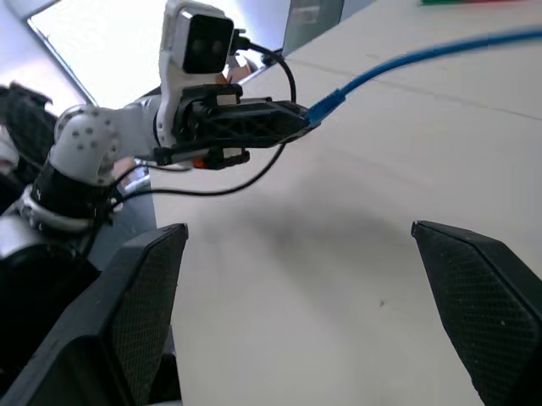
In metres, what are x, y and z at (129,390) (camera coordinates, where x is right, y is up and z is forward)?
(-0.026, -0.035, 0.062)

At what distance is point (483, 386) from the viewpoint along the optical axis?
70mm

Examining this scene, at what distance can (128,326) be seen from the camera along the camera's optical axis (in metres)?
0.062

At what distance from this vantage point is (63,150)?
30.9 centimetres

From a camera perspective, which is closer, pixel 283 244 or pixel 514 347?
pixel 514 347

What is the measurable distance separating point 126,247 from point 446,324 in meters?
0.081

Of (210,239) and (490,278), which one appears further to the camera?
(210,239)

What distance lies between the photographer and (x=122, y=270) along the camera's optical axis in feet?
0.223

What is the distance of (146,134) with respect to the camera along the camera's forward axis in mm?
302

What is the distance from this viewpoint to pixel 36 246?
1.069 feet

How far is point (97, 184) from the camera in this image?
0.333m

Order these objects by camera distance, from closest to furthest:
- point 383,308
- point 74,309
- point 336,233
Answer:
point 74,309
point 383,308
point 336,233

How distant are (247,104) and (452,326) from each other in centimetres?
19.6

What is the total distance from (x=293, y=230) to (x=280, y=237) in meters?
0.014

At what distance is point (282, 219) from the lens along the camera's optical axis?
13.91 inches

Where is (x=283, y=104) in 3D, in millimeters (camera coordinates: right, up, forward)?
(11, 66, 223)

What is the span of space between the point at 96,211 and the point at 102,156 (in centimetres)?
6.7

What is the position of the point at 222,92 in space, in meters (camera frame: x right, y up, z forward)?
(-0.032, 0.081, 0.243)

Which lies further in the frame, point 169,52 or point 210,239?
point 210,239

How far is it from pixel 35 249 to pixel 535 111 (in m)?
0.494

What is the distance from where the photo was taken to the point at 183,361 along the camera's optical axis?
279 millimetres

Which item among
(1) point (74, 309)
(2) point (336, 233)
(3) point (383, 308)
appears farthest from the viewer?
(2) point (336, 233)

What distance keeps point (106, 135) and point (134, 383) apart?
0.958 feet
